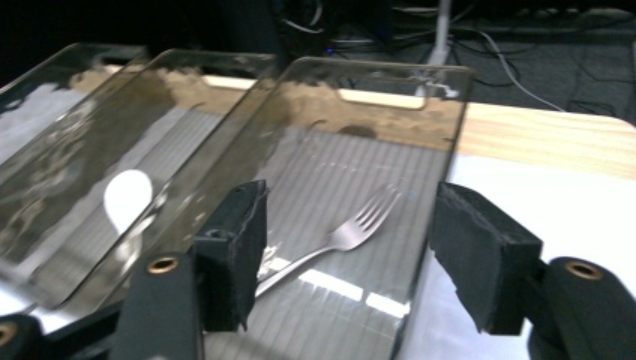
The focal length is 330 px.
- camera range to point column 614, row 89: 1125 millimeters
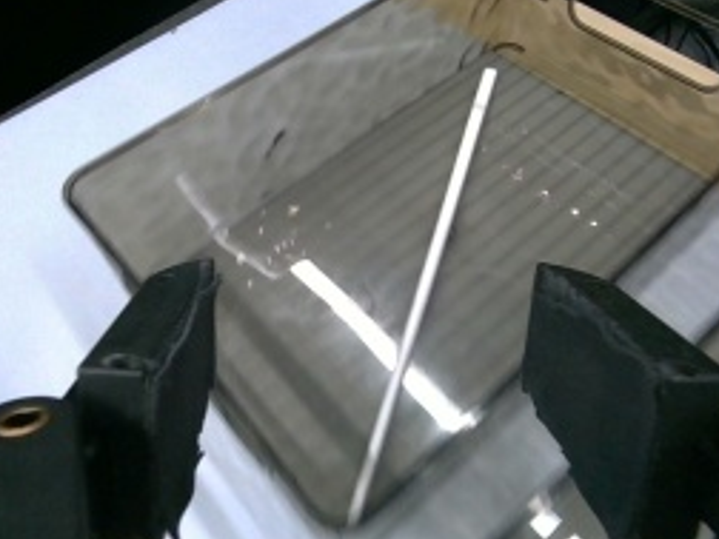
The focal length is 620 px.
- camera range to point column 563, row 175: 309 millimeters
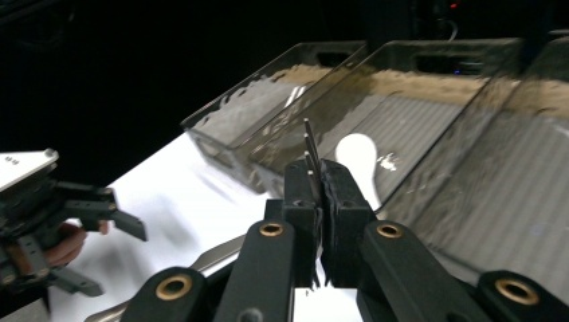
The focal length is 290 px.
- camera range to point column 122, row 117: 912 millimeters
